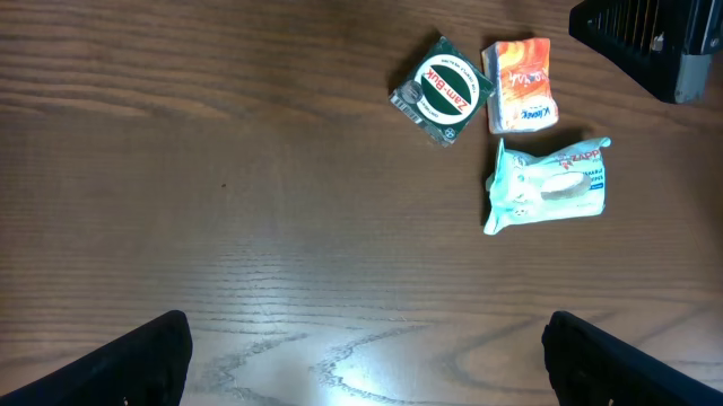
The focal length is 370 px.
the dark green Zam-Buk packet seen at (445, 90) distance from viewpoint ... 297 mm
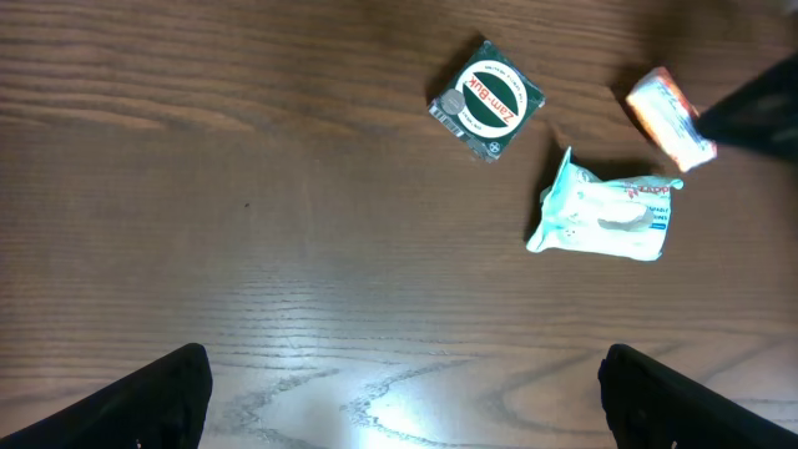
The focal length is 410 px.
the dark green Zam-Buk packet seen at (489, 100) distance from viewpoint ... 297 mm
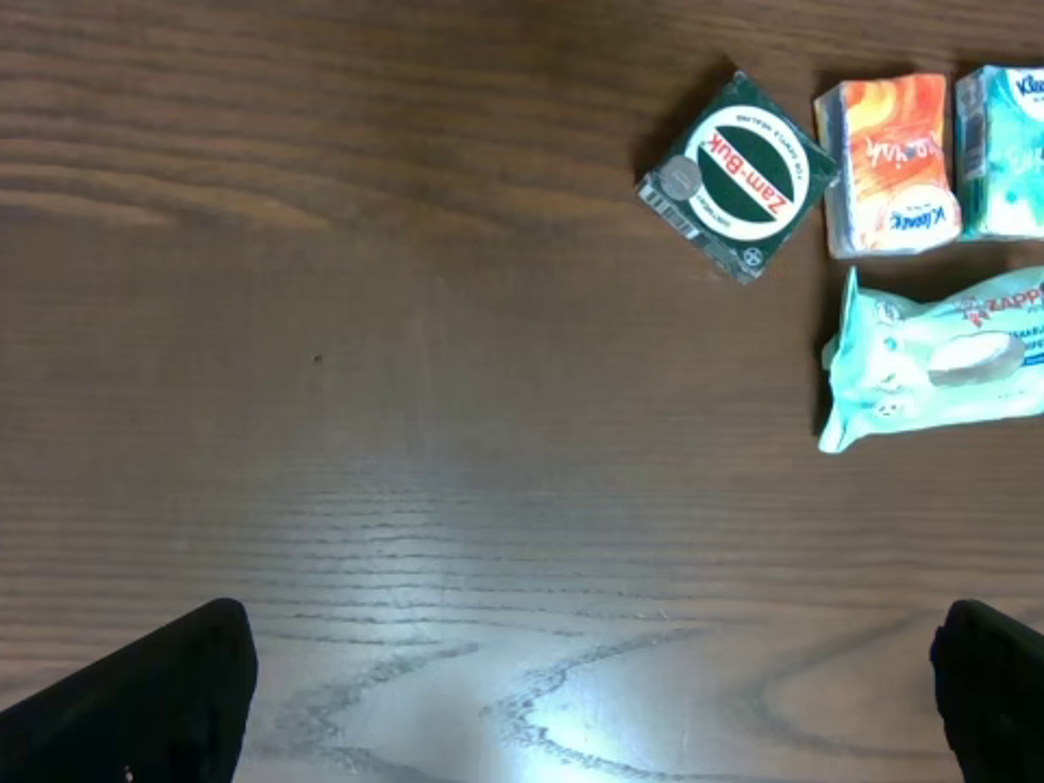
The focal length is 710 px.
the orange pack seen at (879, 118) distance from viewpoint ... 299 mm
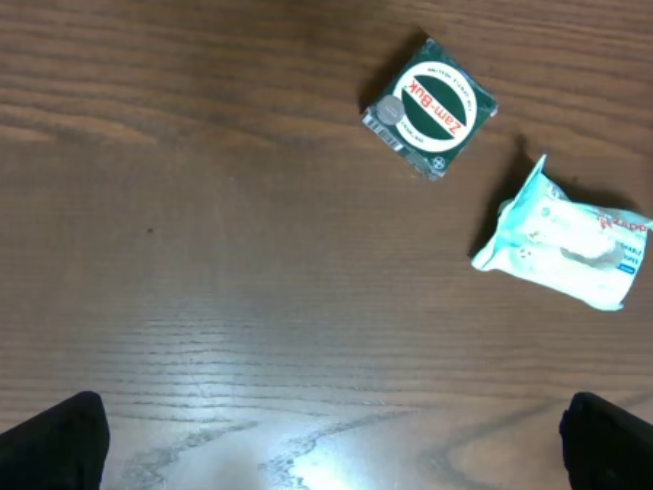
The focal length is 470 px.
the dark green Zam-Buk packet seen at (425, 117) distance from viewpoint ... 297 mm
